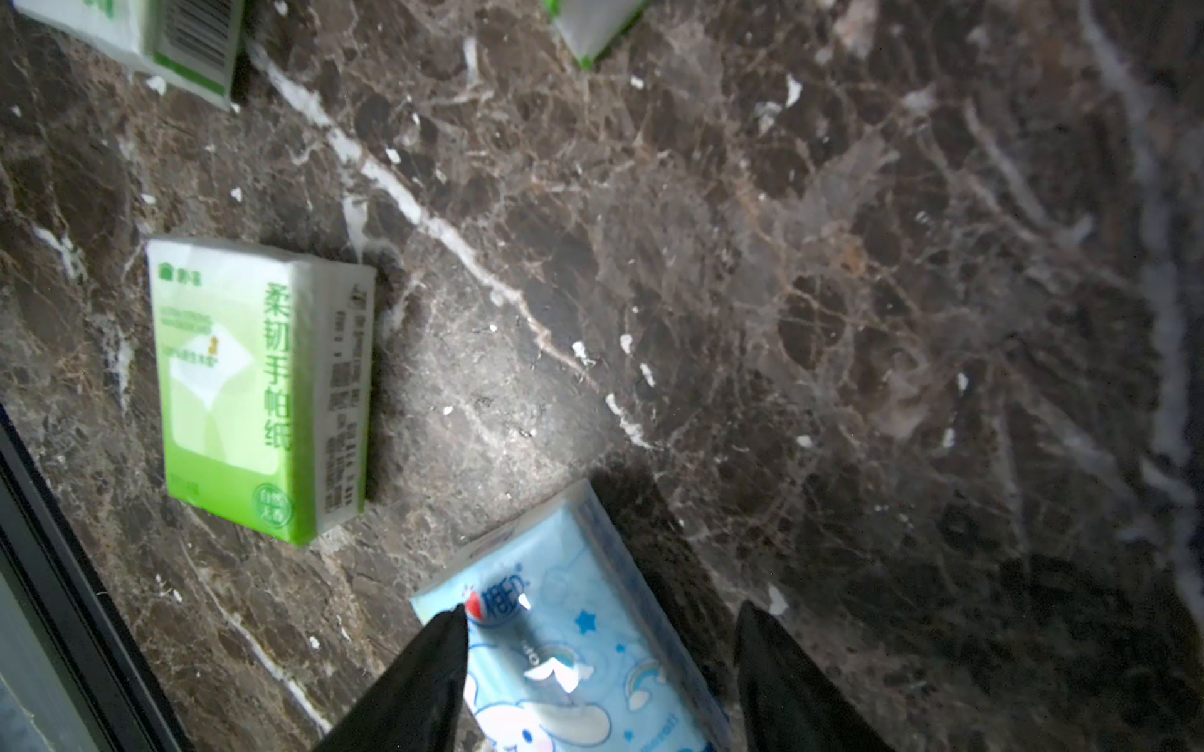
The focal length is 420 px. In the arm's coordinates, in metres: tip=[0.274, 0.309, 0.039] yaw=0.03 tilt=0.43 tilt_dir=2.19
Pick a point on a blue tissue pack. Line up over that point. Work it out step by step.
Blue tissue pack: pixel (573, 624)
Where the gripper would land: (600, 621)
Offset right in the picture ~ -0.006 m
Offset up in the picture ~ -0.002 m
Picture right, in the arm's axes = (cos(yaw), sin(yaw)) = (cos(0.03), sin(0.03)) = (1.000, 0.030)
Picture up, in the arm's axes = (-sin(yaw), cos(yaw)) = (-0.030, 1.000)
Move = offset right * picture right + offset up * picture up = -0.006 * (1.000, 0.030) + (-0.002) * (-0.030, 1.000) = (-0.006, -0.002) m
Goal = tip + move = (0.274, 0.309) + (-0.006, -0.002) = (0.268, 0.307) m
Distance to move = sqrt((-0.006)**2 + (-0.002)**2) = 0.006 m
Already lined up (within 0.02 m)? 0.006 < 0.02, so yes
